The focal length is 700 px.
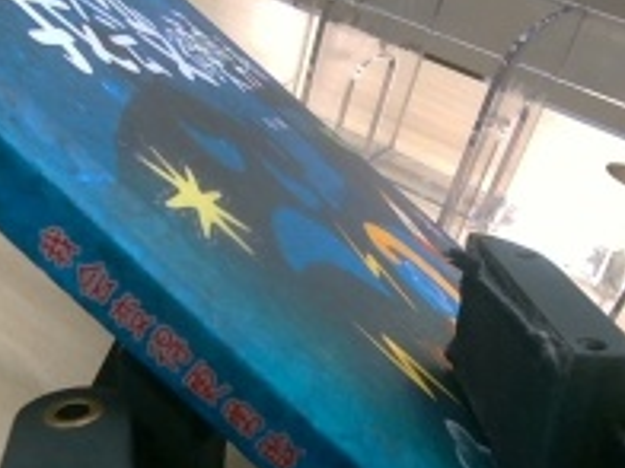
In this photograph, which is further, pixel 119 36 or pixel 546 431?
pixel 119 36

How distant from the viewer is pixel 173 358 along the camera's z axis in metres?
0.065

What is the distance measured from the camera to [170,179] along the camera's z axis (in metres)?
0.083

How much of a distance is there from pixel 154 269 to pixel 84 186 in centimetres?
1.1

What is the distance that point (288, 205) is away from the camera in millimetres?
124

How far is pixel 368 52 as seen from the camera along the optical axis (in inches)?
14.57

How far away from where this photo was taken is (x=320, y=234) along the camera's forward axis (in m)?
0.125

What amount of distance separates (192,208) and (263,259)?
0.036ft

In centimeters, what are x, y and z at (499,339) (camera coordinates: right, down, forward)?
(2.3, 1.3, 8.8)

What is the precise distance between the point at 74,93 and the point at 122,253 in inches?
1.12

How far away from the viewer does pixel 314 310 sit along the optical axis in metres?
0.085

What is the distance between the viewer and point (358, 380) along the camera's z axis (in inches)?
3.11

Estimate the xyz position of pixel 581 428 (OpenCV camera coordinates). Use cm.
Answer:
(2.8, 2.1, 7.4)

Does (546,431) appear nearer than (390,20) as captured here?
Yes

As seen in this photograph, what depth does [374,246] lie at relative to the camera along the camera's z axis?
162 millimetres

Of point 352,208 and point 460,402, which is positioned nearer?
point 460,402

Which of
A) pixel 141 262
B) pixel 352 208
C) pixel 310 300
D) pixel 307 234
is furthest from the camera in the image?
pixel 352 208

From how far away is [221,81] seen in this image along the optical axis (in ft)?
0.581

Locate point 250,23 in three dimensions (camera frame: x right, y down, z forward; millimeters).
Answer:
(-33, -109, 360)

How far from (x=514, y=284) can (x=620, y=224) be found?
0.804ft

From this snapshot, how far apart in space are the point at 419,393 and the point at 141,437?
3.6cm

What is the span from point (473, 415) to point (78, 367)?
18.6cm

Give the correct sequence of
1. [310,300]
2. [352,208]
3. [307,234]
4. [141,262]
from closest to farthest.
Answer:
[141,262]
[310,300]
[307,234]
[352,208]
